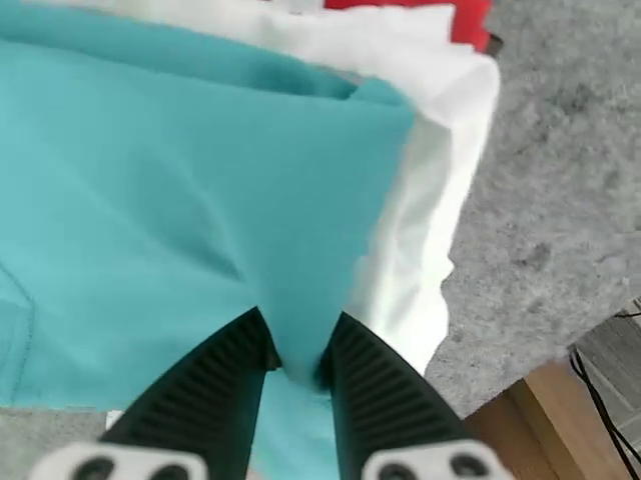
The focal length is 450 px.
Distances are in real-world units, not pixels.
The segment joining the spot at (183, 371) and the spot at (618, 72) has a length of 20.1 centimetres.
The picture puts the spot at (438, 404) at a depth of 8.9 centimetres.
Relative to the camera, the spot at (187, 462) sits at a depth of 7.2 centimetres.
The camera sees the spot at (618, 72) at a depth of 18.7 centimetres.
